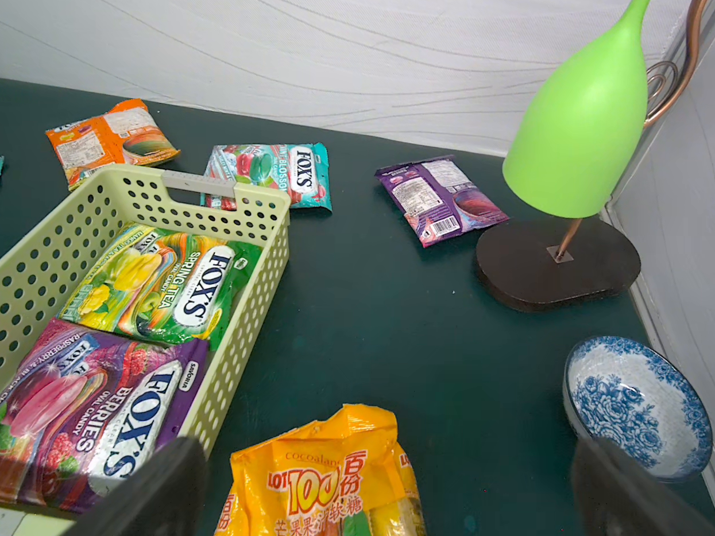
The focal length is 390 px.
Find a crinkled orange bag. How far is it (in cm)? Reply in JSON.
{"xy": [319, 523], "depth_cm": 25.2}
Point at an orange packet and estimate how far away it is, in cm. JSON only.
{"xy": [120, 136], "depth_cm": 54.7}
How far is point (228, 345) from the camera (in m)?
0.311
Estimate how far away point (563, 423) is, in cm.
37.3
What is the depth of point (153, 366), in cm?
33.8
